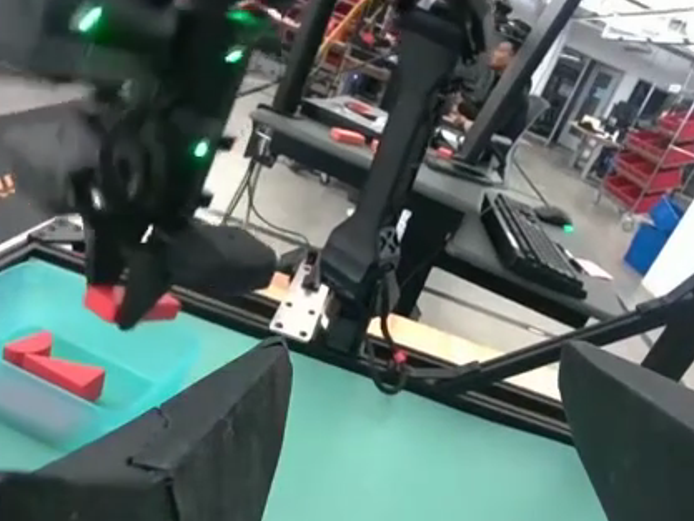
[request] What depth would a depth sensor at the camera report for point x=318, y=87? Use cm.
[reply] 111.9 cm
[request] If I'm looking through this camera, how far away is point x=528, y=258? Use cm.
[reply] 93.4 cm
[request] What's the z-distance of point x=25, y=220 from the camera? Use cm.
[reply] 217.1 cm
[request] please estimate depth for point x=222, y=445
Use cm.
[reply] 7.1 cm
